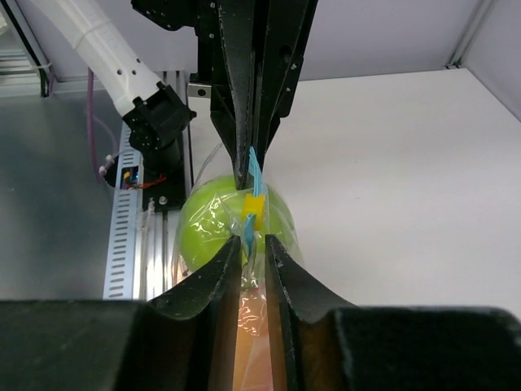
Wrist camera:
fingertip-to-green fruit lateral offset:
Left: 2 cm.
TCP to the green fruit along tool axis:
3 cm.
